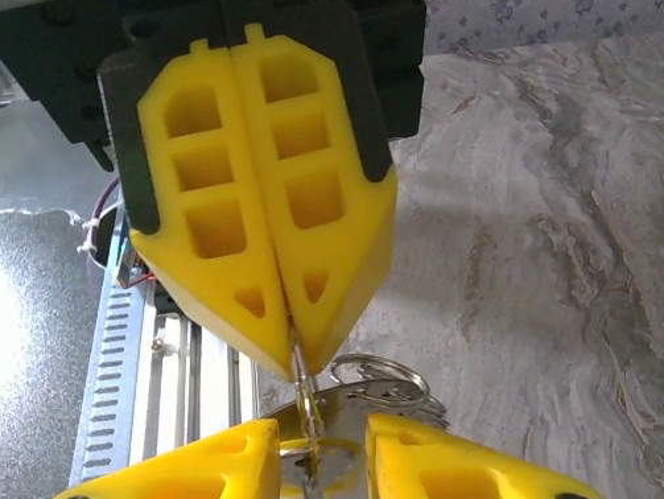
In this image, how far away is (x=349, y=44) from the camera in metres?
0.101

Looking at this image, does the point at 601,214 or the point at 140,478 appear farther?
the point at 601,214

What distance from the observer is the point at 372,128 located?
9.7cm

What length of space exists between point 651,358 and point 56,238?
1.708 ft

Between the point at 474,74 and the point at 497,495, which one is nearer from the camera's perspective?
the point at 497,495

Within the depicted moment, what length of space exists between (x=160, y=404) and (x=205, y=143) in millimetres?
329

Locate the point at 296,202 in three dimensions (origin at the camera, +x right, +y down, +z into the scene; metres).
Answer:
(-0.007, -0.009, 0.098)

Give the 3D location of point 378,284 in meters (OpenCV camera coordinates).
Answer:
(0.009, 0.007, 0.107)

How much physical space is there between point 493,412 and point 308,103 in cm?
32.9

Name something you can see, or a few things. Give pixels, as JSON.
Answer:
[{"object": "key", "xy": [322, 467]}]

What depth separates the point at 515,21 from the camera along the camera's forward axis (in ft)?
2.367

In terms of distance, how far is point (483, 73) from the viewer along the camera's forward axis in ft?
2.119

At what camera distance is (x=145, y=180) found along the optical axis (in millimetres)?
95

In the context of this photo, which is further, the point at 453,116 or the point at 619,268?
the point at 453,116

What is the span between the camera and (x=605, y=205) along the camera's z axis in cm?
49.6

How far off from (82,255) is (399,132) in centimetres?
40.0

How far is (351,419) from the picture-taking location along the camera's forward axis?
0.113m

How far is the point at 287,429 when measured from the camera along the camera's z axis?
0.344 feet
